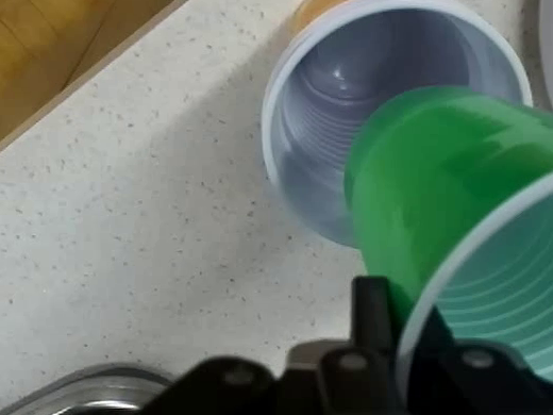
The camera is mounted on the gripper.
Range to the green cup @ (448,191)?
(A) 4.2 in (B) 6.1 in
B

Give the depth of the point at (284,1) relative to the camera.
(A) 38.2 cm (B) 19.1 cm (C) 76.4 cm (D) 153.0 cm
A

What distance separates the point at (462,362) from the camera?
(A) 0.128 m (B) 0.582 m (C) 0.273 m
A

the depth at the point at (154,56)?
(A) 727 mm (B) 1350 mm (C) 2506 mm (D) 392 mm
D

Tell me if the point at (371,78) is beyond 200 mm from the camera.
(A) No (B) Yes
B

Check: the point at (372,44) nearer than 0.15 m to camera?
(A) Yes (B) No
B

